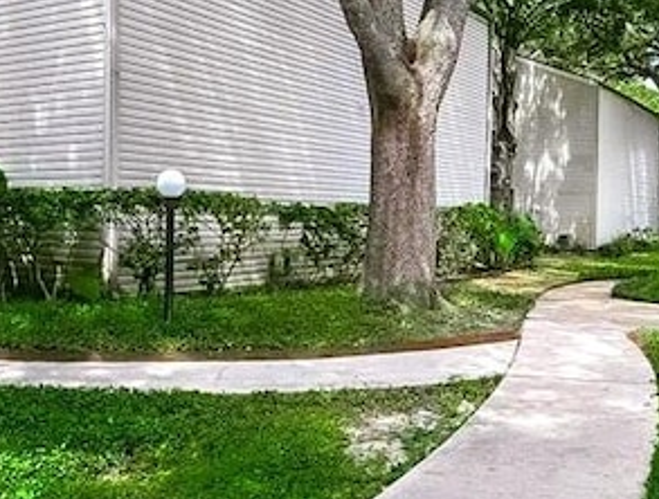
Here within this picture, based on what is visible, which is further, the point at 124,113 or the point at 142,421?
the point at 124,113

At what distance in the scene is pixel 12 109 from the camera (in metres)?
10.5

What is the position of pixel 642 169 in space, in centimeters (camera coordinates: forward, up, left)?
(2650, 235, -907)

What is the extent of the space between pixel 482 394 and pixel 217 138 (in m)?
6.03

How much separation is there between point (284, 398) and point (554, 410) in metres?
1.68

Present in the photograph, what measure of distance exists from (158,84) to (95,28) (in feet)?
3.15

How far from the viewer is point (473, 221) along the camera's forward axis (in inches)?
601

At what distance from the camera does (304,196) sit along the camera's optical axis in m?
13.1

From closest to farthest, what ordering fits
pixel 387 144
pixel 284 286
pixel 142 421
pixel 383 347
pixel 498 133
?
pixel 142 421, pixel 383 347, pixel 387 144, pixel 284 286, pixel 498 133

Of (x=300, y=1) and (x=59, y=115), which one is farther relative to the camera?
(x=300, y=1)

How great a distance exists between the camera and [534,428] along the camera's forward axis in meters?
5.37

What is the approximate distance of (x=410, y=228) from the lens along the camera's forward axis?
9.43 m

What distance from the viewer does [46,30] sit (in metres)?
10.1

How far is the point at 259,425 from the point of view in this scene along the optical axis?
17.2 feet

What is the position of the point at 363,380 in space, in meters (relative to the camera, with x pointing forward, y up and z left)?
(6.64, -0.92, -0.24)

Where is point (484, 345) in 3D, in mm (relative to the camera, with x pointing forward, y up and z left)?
(8269, -831, -1376)

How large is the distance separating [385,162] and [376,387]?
3.51 m

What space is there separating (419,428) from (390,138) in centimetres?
445

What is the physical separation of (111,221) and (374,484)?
19.4 ft

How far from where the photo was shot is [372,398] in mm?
6007

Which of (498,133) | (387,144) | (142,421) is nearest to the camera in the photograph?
(142,421)

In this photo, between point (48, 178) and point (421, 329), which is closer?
point (421, 329)

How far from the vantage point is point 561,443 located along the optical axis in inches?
199
